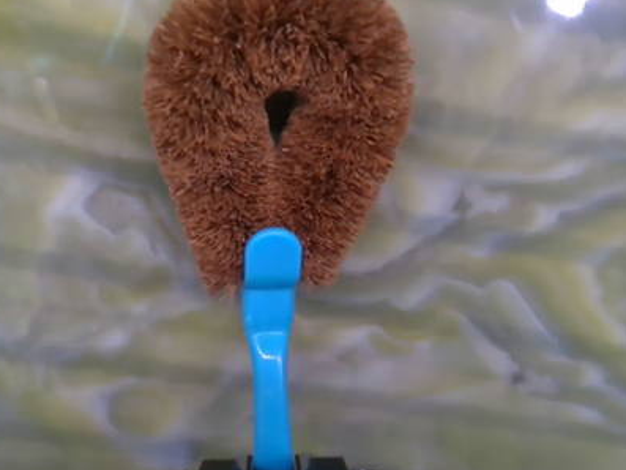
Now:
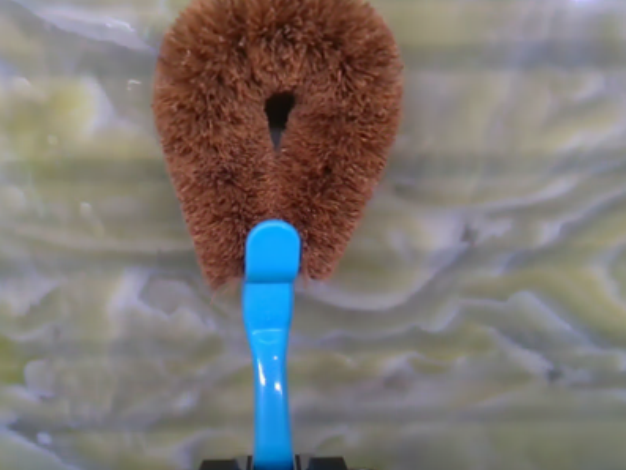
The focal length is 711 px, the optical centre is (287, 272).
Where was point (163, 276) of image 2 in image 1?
[115, 187]
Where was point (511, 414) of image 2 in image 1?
[464, 414]
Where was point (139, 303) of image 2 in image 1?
[82, 214]
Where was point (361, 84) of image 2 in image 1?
moved
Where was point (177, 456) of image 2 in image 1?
[92, 403]
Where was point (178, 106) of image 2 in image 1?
moved
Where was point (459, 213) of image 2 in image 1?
[457, 179]
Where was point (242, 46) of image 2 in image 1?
moved
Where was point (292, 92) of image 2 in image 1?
moved
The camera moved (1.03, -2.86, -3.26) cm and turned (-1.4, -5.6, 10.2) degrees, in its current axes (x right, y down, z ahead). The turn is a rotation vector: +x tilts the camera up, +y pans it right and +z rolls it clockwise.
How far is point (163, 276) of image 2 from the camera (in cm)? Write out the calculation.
Match in image 1: (115, 187)
Lens distortion: small
Without the rotation = (115, 187) rotated by (1.4, 5.6, -10.2) degrees = (173, 196)
Shift in y = 196 − 276 = -80 px
Pixels from centre = 196 − 272 = -76 px
Depth = (focal length × move down − pixels from centre × move ahead) ÷ shift = (711 × (-2.86) − (-76) × (-3.26)) ÷ (-80) = (-2033.46 − 247.76) ÷ (-80) = -2281.22 ÷ (-80) = 28.5 cm
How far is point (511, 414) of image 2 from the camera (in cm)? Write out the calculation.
Match in image 1: (464, 414)
Lens distortion: small
Without the rotation = (464, 414) rotated by (1.4, 5.6, -10.2) degrees = (560, 360)
Shift in y = 360 − 414 = -54 px
Pixels from centre = 360 − 272 = 88 px
Depth = (focal length × move down − pixels from centre × move ahead) ÷ shift = (711 × (-2.86) − 88 × (-3.26)) ÷ (-54) = (-2033.46 − (-286.88)) ÷ (-54) = -1746.58 ÷ (-54) = 32.3 cm
